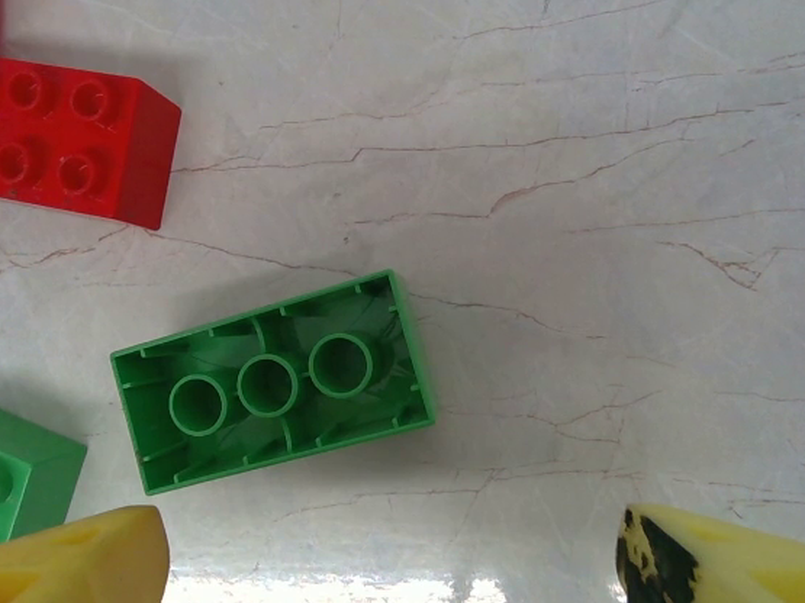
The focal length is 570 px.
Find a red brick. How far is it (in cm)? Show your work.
Pixel: (48, 131)
Endpoints: (30, 203), (56, 68)
Size in pixels = √((56 − 30)² + (203 − 68)²) = 137 px
Actual size ≈ 3.0 cm
Distance = focal length × actual size / size in pixels = 570 × 3.0 / 137 = 12.5 cm
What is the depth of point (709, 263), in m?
0.123
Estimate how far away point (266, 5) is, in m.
0.139
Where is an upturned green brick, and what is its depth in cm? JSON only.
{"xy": [273, 380], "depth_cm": 12.5}
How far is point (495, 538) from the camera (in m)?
0.130
